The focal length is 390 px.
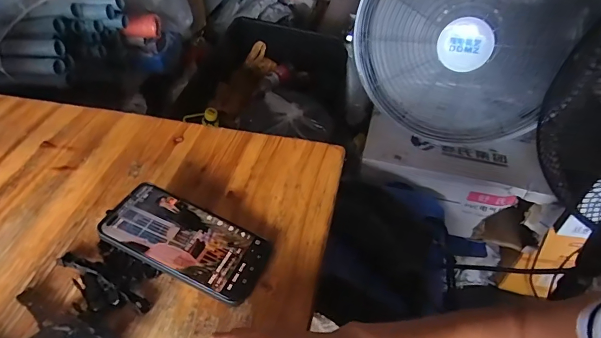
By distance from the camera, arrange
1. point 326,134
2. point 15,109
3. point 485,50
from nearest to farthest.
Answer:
point 15,109 → point 485,50 → point 326,134

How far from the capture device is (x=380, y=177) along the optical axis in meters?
0.889

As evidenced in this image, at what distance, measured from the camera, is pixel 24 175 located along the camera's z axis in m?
0.502

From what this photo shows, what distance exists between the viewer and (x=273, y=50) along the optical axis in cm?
136.4

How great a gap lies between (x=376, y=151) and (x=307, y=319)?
557mm

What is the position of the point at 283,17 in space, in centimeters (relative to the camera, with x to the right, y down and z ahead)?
(-9.0, -82.3, 212.3)

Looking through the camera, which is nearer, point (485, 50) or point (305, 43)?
point (485, 50)

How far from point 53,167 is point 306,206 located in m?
0.336

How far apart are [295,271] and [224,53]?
1.234 meters

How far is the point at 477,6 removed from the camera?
2.628ft

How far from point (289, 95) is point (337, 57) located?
23.8cm

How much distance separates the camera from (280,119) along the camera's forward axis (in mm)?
931

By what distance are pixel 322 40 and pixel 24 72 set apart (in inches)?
31.58

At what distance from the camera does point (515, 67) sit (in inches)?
35.11

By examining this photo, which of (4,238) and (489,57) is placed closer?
(4,238)

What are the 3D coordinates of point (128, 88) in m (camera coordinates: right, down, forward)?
(-0.489, -0.229, 1.114)

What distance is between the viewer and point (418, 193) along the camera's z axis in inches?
34.37

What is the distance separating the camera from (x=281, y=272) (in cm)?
39.2

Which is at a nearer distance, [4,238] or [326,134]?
[4,238]

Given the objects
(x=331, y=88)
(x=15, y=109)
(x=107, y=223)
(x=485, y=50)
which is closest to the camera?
(x=107, y=223)

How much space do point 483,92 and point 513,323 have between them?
738 mm

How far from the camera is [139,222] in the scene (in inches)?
15.77

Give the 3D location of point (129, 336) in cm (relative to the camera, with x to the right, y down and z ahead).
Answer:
(-15.4, 15.0, 35.2)
